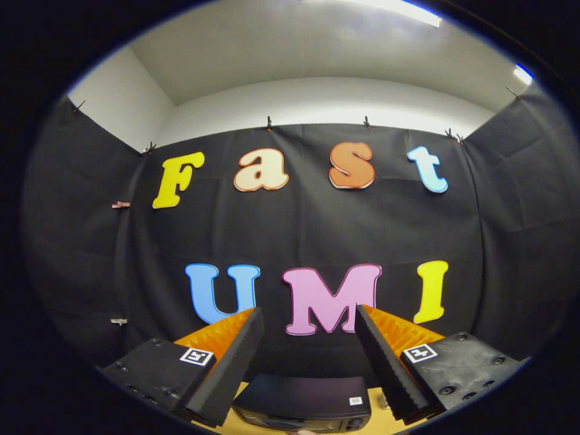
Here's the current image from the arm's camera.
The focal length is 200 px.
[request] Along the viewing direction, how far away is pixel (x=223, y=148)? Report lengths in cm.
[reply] 91.1
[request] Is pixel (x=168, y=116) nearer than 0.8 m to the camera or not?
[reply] Nope
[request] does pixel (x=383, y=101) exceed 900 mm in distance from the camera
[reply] Yep
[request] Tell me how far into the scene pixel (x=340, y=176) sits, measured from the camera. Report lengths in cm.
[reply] 78.8
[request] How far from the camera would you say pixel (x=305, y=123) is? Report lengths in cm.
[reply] 91.5
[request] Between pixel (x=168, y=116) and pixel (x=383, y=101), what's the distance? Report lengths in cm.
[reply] 257.3
